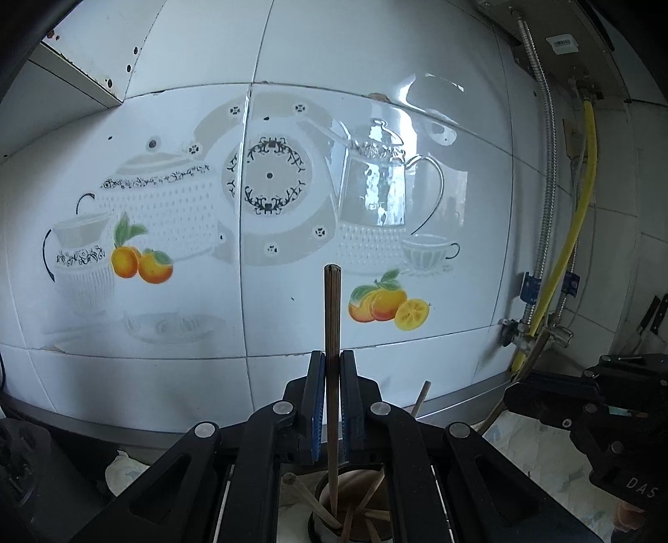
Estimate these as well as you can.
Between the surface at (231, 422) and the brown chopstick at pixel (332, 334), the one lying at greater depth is the surface at (231, 422).
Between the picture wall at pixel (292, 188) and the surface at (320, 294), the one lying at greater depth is the surface at (320, 294).
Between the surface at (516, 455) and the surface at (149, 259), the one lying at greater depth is the surface at (516, 455).
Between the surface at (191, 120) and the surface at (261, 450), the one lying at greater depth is the surface at (191, 120).
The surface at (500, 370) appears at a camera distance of 39cm.
